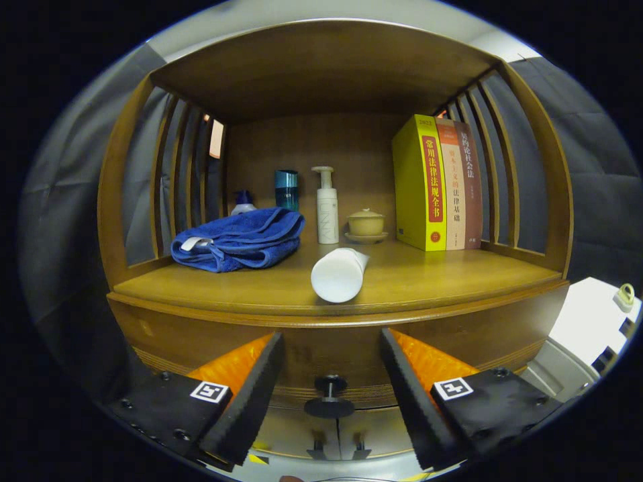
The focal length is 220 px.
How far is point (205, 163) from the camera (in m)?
0.390
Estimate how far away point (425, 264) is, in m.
0.264
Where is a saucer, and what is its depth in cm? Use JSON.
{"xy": [365, 239], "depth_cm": 44.4}
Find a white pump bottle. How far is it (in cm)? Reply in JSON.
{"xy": [326, 193], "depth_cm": 46.6}
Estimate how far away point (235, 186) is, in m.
0.499
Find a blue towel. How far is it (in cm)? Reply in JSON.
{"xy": [249, 239], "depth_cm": 26.7}
